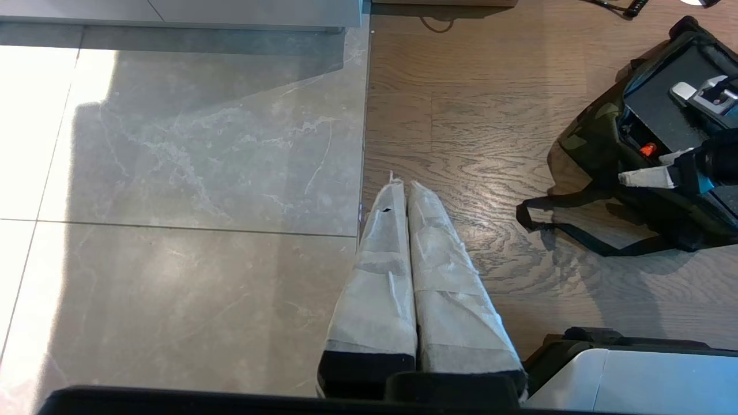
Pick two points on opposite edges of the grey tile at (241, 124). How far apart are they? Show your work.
Physical size ≈ 59.8 cm
Edge pixels: (65, 115), (362, 131)
Size in the image = √((362 - 65)² + (131 - 115)²) = 297 px
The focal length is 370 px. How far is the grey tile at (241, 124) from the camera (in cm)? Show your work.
Distance from the camera = focal length · physical size / size in the image = 370 · 59.8 / 297 = 74.5 cm
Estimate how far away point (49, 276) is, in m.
0.662
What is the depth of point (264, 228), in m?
0.673
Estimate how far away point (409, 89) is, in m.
0.735
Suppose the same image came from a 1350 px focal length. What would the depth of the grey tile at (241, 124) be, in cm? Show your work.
Distance from the camera = focal length · physical size / size in the image = 1350 · 59.8 / 297 = 271.8 cm
